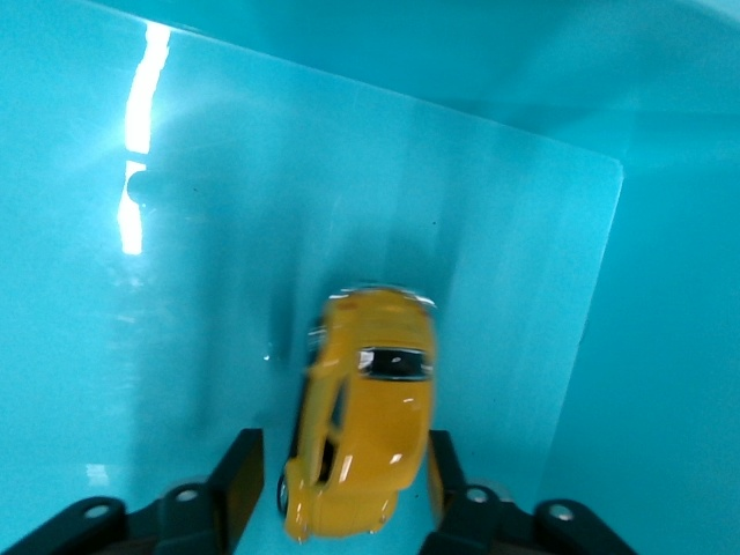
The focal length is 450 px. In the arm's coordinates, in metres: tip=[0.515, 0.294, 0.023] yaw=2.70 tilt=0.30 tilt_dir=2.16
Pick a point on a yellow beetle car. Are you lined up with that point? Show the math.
Yellow beetle car: at (363, 422)
Where the gripper would land: (345, 451)
Offset right in the image ~ 0.004 m
Offset up in the image ~ 0.020 m
Image right, in the arm's axes = (cos(yaw), sin(yaw)) = (cos(2.70), sin(2.70)) = (-0.904, 0.427)
Image up, in the arm's axes = (-sin(yaw), cos(yaw)) = (-0.427, -0.904)
Move = offset right * image right + offset up * image up = 0.004 * (-0.904, 0.427) + 0.020 * (-0.427, -0.904) = (-0.012, -0.016) m
Goal = tip + move = (0.515, 0.294) + (-0.012, -0.016) = (0.503, 0.278) m
Distance to move = sqrt((-0.012)**2 + (-0.016)**2) = 0.02000 m
Lined up (within 0.02 m)? 0.02000 >= 0.02, so no
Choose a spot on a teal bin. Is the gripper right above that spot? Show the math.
Teal bin: at (220, 164)
Where the gripper would land: (345, 451)
Offset right in the image ~ -0.036 m
Offset up in the image ~ 0.104 m
Image right, in the arm's axes = (cos(yaw), sin(yaw)) = (cos(2.70), sin(2.70)) = (-0.904, 0.427)
Image up, in the arm's axes = (-sin(yaw), cos(yaw)) = (-0.427, -0.904)
Move = offset right * image right + offset up * image up = -0.036 * (-0.904, 0.427) + 0.104 * (-0.427, -0.904) = (-0.012, -0.109) m
Goal = tip + move = (0.515, 0.294) + (-0.012, -0.109) = (0.503, 0.185) m
Distance to move = sqrt((-0.012)**2 + (-0.109)**2) = 0.110 m
Lined up (within 0.02 m)? 0.110 >= 0.02, so no
